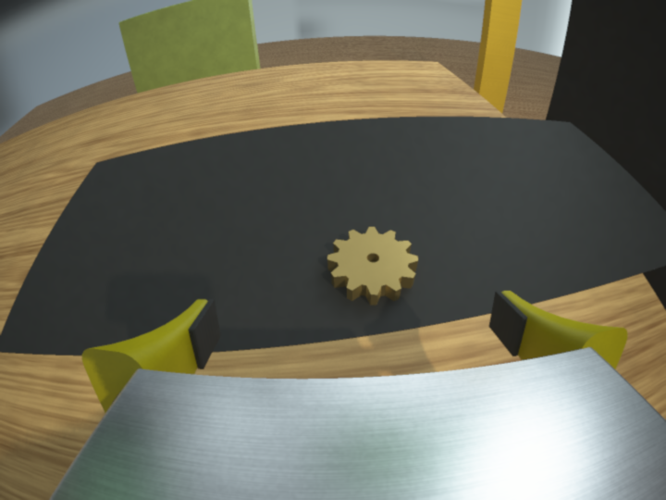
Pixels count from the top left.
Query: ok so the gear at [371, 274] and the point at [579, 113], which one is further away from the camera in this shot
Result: The point at [579, 113]
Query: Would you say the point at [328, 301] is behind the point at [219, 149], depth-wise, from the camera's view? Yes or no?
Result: No
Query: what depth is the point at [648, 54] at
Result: 298 millimetres
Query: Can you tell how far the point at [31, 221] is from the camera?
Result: 255 millimetres
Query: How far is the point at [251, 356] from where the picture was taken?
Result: 160 millimetres
